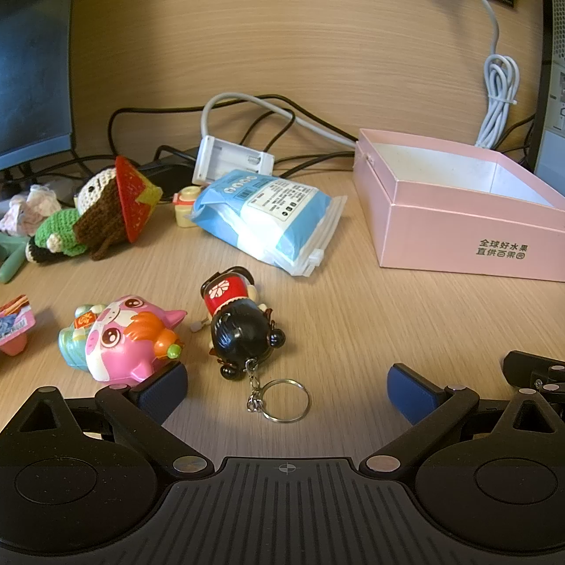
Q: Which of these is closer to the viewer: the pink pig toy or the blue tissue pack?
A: the pink pig toy
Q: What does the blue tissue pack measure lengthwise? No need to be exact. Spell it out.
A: ten centimetres
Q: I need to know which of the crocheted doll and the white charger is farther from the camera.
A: the white charger
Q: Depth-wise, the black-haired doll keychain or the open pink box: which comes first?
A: the black-haired doll keychain
